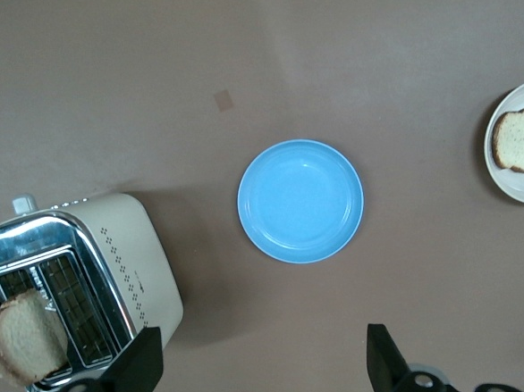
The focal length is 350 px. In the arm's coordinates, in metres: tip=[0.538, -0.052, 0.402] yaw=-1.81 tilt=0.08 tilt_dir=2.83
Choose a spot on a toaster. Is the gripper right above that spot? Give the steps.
Toaster: pixel (135, 251)
Where the gripper would land: (284, 199)
Gap right in the picture ≈ -0.203 m
Gap up in the picture ≈ -0.053 m
Picture right, in the arm's axes = (cos(yaw), sin(yaw)) = (cos(-1.81), sin(-1.81)) = (-0.237, -0.972)
Picture up, in the arm's axes = (-sin(yaw), cos(yaw)) = (0.972, -0.237)
Move = gap right · picture right + gap up · picture up = -0.203 · (-0.237, -0.972) + (-0.053) · (0.972, -0.237) = (-0.003, 0.210) m
Target = tip + move = (0.538, -0.052) + (-0.003, 0.210) = (0.535, 0.158) m
Distance to move = √((-0.003)² + 0.210²) = 0.210 m
Lined up (within 0.02 m)? 0.210 ≥ 0.02, so no
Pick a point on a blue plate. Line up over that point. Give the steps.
Blue plate: pixel (300, 200)
Where the gripper would land: (284, 199)
Gap right in the picture ≈ 0.027 m
Gap up in the picture ≈ -0.002 m
Picture right, in the arm's axes = (cos(yaw), sin(yaw)) = (cos(-1.81), sin(-1.81)) = (-0.237, -0.972)
Picture up, in the arm's axes = (-sin(yaw), cos(yaw)) = (0.972, -0.237)
Move = gap right · picture right + gap up · picture up = 0.027 · (-0.237, -0.972) + (-0.002) · (0.972, -0.237) = (-0.008, -0.026) m
Target = tip + move = (0.538, -0.052) + (-0.008, -0.026) = (0.530, -0.078) m
Distance to move = √((-0.008)² + (-0.026)²) = 0.027 m
Lined up before moving (within 0.02 m)? 0.027 ≥ 0.02, so no
